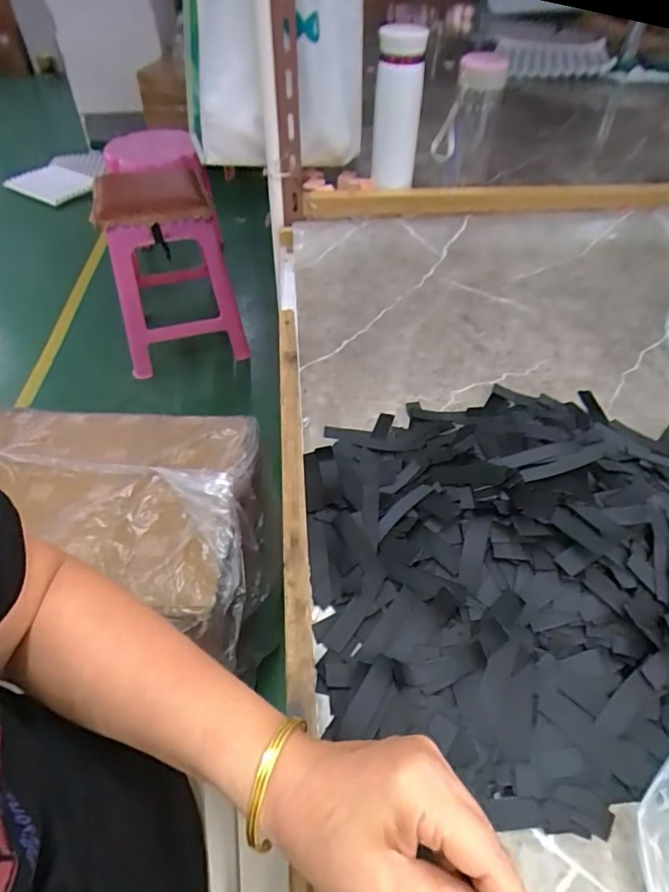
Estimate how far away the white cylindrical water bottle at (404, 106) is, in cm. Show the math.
Edges: (404, 23), (393, 190)
Physical size ~ 25.1 cm
Size in the image = sqrt((404 - 393)**2 + (190 - 23)**2) = 167 px
Focal length ~ 520 px
Distance from the camera = focal length * physical size / size in the image = 520 * 25.1 / 167 = 78.2 cm
